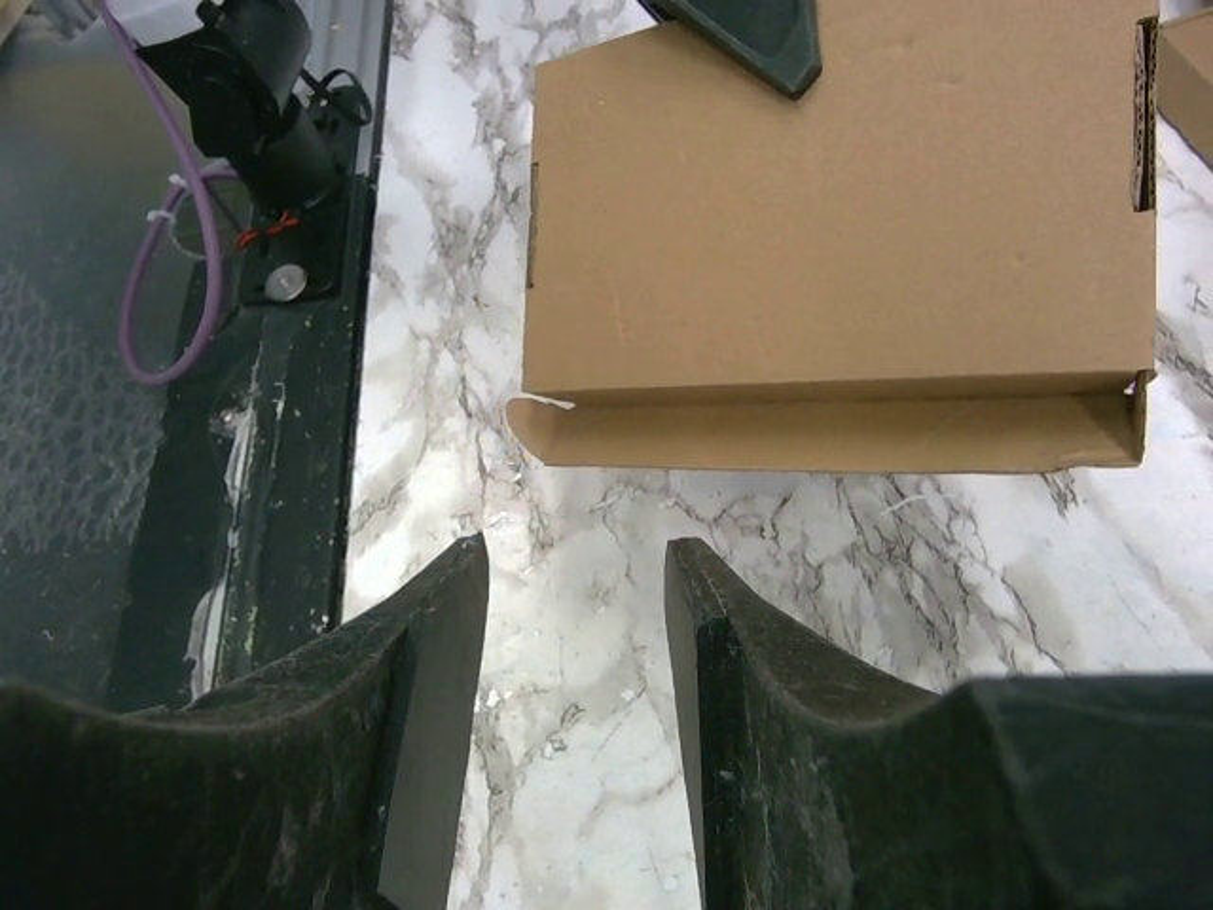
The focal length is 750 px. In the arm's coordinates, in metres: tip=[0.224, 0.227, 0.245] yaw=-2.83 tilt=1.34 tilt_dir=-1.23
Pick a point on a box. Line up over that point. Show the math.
Box: at (891, 270)
Where the gripper would land: (654, 710)
Offset right in the picture: about 0.085 m
Offset up in the picture: about 0.095 m
Picture right, in the arm's axes = (cos(yaw), sin(yaw)) = (cos(-2.83), sin(-2.83)) = (-0.952, -0.307)
Picture up, in the arm's axes = (-sin(yaw), cos(yaw)) = (0.307, -0.952)
Move = offset right * picture right + offset up * picture up = 0.085 * (-0.952, -0.307) + 0.095 * (0.307, -0.952) = (-0.052, -0.117) m
New position = tip + move = (0.224, 0.227) + (-0.052, -0.117) = (0.172, 0.110) m
Distance to move = sqrt((-0.052)^2 + (-0.117)^2) = 0.128 m
Lined up to begin with (within 0.02 m)? 0.128 >= 0.02, so no
